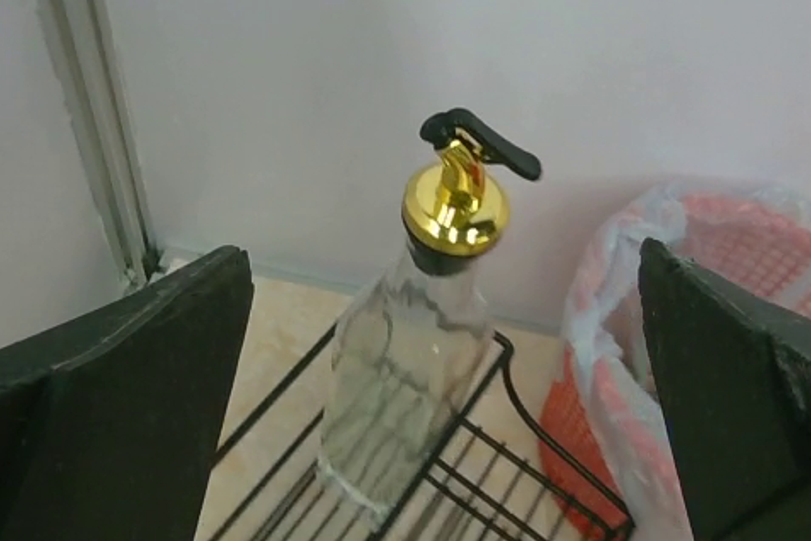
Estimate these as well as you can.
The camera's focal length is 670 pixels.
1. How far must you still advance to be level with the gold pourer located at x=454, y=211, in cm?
4.5 cm
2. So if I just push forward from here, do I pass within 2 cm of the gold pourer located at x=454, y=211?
No
